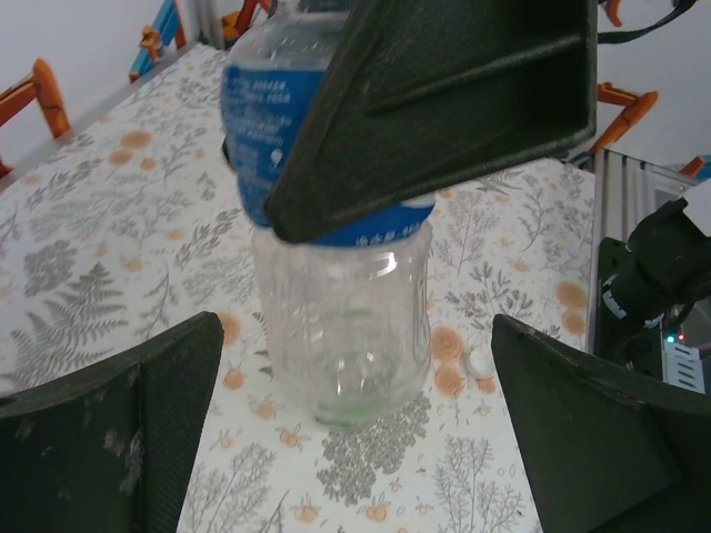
Operator: The blue label near column 270, row 131 or the spot at pixel column 54, row 358, farther from camera?
Robot: the spot at pixel column 54, row 358
Operator: Next: the spot at pixel column 58, row 328 or the spot at pixel column 219, row 176, which is closer to the camera?
Robot: the spot at pixel column 58, row 328
Operator: Which one is farther, camera-wise: the spot at pixel column 56, row 178 or the spot at pixel column 356, row 49?
Robot: the spot at pixel column 56, row 178
Operator: What's the length of the vector from the spot at pixel column 616, row 202 to the blue label near column 270, row 131?
Robot: 667 mm
Operator: Does the camera see the spot at pixel column 347, row 53 at a greater distance than the spot at pixel column 616, row 202? (yes/no)
Robot: no
